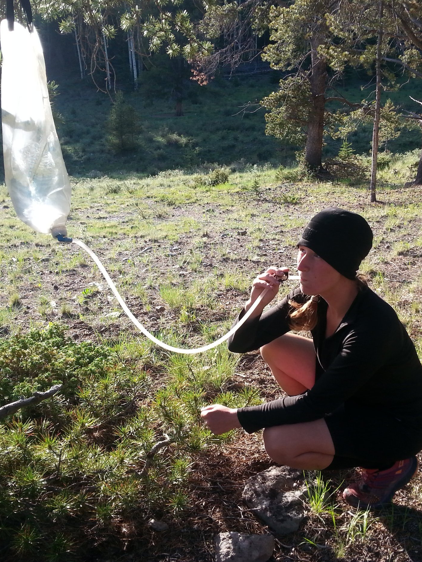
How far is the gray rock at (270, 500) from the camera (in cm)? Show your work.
Edge pixels: (282, 465), (282, 534)
Real span ≈ 31.5 cm
Span in the image = 534 - 465 = 69 px
Focal length ≈ 540 px
Distance = focal length · real span / span in the image = 540 · 31.5 / 69 = 246.5 cm
